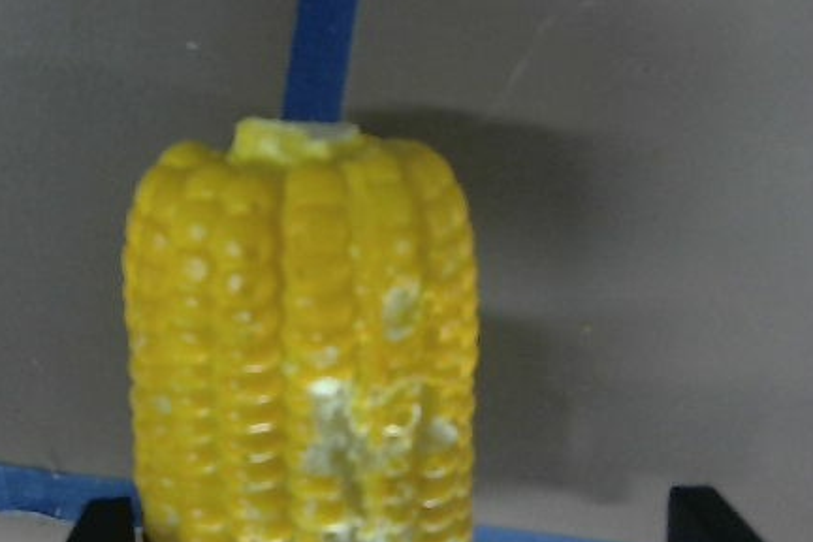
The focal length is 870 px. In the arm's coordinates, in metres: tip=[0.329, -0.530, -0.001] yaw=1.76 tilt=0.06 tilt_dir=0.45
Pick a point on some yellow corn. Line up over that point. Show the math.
Yellow corn: at (303, 270)
Where the gripper would land: (394, 512)
Gap right in the image ≈ -0.014 m
Gap up in the image ≈ 0.057 m
Image right, in the arm's axes = (cos(yaw), sin(yaw)) = (cos(1.76), sin(1.76)) = (-0.188, 0.982)
Image up, in the arm's axes = (-sin(yaw), cos(yaw)) = (-0.982, -0.188)
Move = gap right * image right + gap up * image up = -0.014 * (-0.188, 0.982) + 0.057 * (-0.982, -0.188) = (-0.053, -0.024) m
New position = tip + move = (0.329, -0.530) + (-0.053, -0.024) = (0.276, -0.554) m
Distance to move = sqrt((-0.053)^2 + (-0.024)^2) = 0.058 m
Lined up before moving (within 0.02 m)? 0.058 >= 0.02, so no
